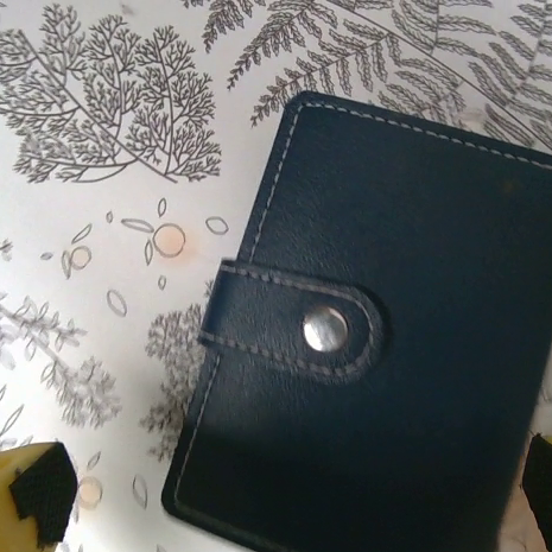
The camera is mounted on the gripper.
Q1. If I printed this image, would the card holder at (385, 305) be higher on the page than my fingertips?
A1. Yes.

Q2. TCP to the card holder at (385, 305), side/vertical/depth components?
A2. 0.7 in to the right, 0.9 in up, 0.9 in forward.

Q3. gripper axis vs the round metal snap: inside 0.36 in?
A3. No.

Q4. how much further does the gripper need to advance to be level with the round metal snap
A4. Around 0.8 in.

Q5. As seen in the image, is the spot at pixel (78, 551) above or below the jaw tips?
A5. Below.

